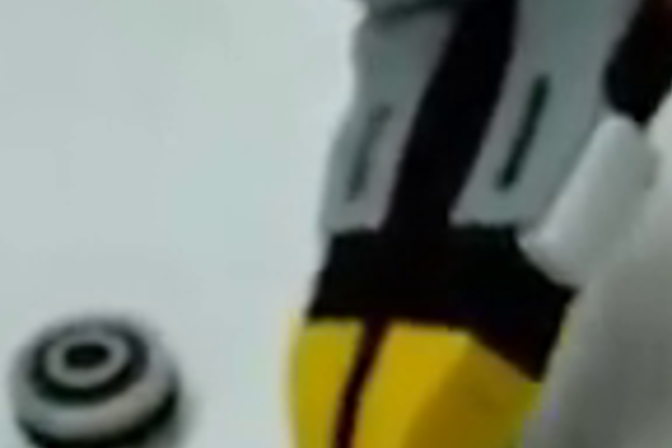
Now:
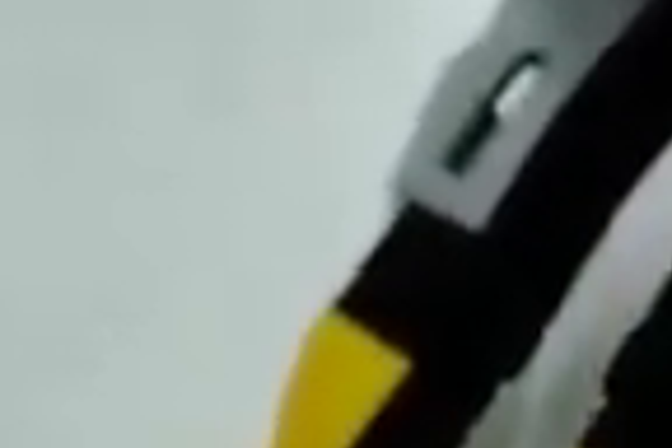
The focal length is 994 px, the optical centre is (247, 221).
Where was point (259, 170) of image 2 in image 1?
[153, 118]
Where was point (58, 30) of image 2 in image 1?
[30, 37]
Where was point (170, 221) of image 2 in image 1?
[90, 150]
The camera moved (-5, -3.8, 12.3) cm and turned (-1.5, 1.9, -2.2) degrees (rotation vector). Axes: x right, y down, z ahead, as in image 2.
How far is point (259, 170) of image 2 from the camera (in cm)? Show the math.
Match in image 1: (153, 118)
Lens distortion: small
Corrected for the turn = (153, 118) rotated by (1.5, -1.9, 2.2) degrees = (124, 87)
Shift in x = 124 - 259 = -135 px
Pixels from centre = 124 - 247 = -123 px
Depth = (focal length * move right - pixels from centre * move ahead) / shift = (994 * (-5) - (-123) * 12.3) / (-135) = (-4970 - (-1512.9)) / (-135) = -3457.1 / (-135) = 25.6 cm
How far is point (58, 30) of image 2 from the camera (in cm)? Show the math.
Match in image 1: (30, 37)
Lens distortion: too large to triangulate
Estimated depth: about 32.7 cm
